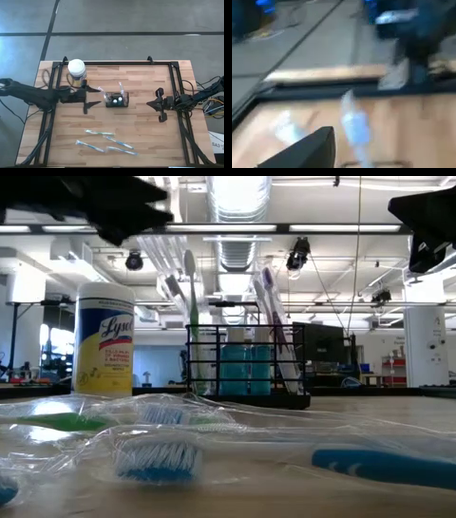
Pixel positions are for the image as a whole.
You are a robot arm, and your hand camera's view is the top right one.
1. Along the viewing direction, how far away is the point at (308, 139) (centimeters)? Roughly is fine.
Approximately 10cm.
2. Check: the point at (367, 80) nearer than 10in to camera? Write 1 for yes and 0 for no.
0
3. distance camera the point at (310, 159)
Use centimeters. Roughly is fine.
The camera is 8cm from the point at (310, 159).
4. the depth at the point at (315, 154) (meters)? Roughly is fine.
I'd say 0.09m.
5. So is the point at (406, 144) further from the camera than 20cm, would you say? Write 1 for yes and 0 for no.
1
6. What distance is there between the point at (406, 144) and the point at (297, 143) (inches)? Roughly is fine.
Around 18in, point to point.
